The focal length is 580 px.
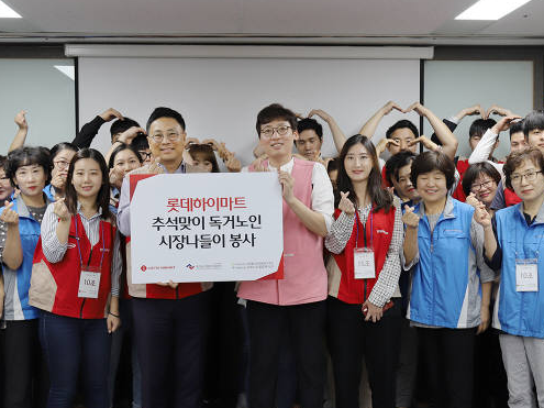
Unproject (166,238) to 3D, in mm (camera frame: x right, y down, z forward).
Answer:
(-473, 152, 2587)

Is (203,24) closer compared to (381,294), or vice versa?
(381,294)

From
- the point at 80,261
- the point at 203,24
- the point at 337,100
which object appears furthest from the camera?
the point at 337,100

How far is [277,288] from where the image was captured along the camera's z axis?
2.68 m

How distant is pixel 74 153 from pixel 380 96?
2.95 metres

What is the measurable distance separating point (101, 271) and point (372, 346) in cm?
134

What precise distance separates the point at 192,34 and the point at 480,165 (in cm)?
249

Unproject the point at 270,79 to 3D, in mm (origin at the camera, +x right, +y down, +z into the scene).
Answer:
(-11, -1089, 5081)

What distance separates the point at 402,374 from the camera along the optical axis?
3.47 m

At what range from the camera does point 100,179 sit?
274cm

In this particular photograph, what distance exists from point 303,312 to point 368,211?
1.89ft

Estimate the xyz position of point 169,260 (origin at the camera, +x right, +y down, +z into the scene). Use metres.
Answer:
(-0.46, 0.25, 2.58)

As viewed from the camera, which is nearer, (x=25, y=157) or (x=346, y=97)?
(x=25, y=157)

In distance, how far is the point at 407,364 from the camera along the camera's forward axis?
3467 mm

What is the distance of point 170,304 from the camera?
2.69 meters

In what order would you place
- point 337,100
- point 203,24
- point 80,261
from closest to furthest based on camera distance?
1. point 80,261
2. point 203,24
3. point 337,100

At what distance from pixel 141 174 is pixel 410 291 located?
1.43 m

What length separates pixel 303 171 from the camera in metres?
2.76

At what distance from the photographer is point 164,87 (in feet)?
16.4

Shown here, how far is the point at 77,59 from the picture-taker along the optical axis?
4.97m

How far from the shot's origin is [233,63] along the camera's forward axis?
507 cm

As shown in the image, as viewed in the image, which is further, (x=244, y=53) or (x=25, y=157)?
(x=244, y=53)

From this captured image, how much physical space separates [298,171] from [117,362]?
1490 millimetres
